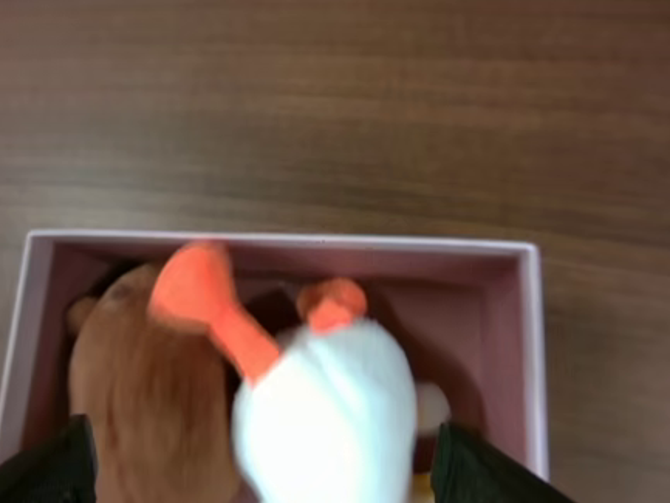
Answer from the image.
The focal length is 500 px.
Q: Tell which is farther away: the spot at (228, 494) or the spot at (618, 389).
A: the spot at (618, 389)
Q: I'm trying to figure out how much farther back the spot at (449, 270) is than the spot at (215, 431). Any idea? No need to be exact.
A: 0.03 meters
Q: The spot at (304, 200): less than 0.1 meters from camera?
A: no
Q: Depth-wise, which is further back, the spot at (291, 393) or the spot at (463, 381)?
A: the spot at (463, 381)
Q: Straight-line distance, the spot at (291, 393) to the spot at (215, 431)? No need to be exact.
A: 0.03 meters
Q: I'm wondering how far the spot at (463, 381) is from the spot at (228, 494). No need to be exact.
A: 0.12 meters
